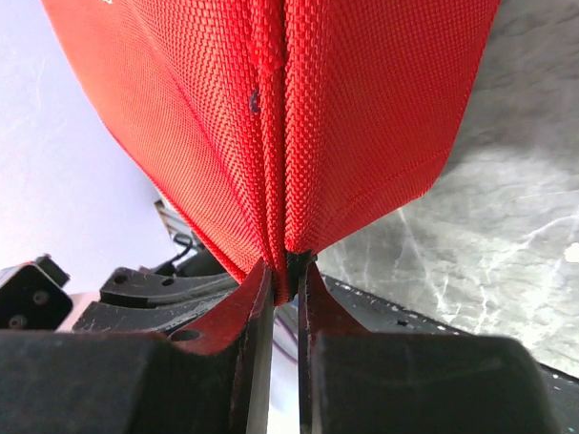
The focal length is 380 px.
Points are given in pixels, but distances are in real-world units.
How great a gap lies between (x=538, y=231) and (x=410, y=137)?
0.258ft

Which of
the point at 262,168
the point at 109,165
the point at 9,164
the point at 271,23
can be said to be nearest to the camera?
the point at 271,23

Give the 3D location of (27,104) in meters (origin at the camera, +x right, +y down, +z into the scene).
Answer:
(-0.424, -0.182, 0.616)

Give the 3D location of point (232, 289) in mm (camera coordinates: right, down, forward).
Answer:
(-30, 38, 200)

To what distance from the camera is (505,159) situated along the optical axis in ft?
0.501

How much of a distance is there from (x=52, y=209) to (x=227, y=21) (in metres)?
0.706

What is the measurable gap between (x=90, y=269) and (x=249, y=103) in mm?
733

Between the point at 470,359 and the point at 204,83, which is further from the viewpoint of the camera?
the point at 204,83

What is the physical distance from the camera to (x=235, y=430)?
63 mm

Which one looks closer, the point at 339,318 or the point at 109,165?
the point at 339,318

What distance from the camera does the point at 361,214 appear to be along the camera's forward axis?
0.138 metres

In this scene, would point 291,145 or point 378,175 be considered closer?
point 291,145

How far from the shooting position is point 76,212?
0.681 meters

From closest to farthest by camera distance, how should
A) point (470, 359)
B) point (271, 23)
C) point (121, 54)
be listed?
1. point (470, 359)
2. point (271, 23)
3. point (121, 54)

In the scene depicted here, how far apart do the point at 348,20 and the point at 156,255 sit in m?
0.758

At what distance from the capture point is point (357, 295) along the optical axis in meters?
0.304

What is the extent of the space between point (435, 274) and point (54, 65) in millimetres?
686

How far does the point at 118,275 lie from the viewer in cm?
23.9

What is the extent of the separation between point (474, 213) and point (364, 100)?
11.0 centimetres

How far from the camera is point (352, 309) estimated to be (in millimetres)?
322

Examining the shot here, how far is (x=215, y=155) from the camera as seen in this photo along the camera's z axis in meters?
0.118

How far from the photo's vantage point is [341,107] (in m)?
0.092

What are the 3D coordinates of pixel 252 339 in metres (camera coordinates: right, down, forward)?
(-0.007, 0.023, 0.070)
